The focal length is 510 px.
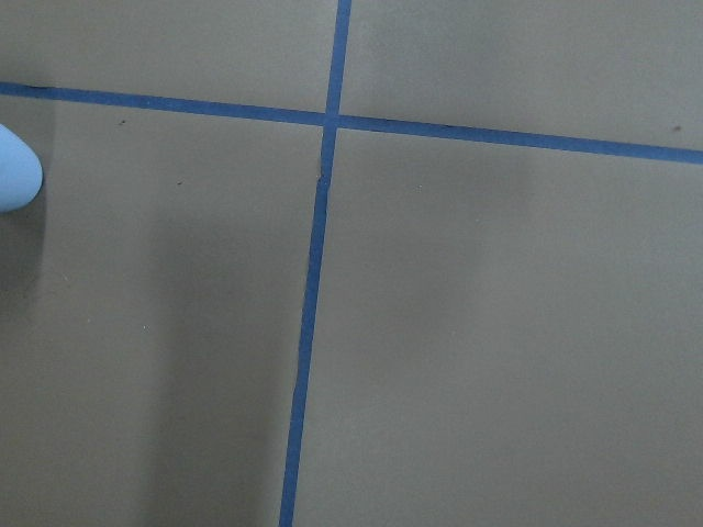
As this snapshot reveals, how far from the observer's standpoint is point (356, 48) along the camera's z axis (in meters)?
0.389

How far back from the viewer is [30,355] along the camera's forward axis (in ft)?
1.270

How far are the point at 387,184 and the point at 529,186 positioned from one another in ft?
0.354

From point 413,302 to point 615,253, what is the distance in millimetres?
157

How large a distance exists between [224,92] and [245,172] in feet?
0.210

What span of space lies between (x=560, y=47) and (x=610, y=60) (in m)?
0.039

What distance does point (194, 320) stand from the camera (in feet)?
1.266

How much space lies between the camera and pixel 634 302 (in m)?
0.381

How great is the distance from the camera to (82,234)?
1.275ft

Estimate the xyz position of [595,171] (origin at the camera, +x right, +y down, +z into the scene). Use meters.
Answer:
(0.184, -0.068, 0.384)

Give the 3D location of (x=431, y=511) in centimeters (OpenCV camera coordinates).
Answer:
(5.8, 18.6, 37.9)

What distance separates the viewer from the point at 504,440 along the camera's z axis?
1.247 feet

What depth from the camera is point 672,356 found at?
0.380m

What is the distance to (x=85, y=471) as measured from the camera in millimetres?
384

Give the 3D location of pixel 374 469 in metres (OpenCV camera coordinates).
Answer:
(0.016, 0.156, 0.381)

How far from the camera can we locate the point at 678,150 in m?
0.383

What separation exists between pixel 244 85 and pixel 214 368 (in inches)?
8.57

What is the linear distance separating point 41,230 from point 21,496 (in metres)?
0.204
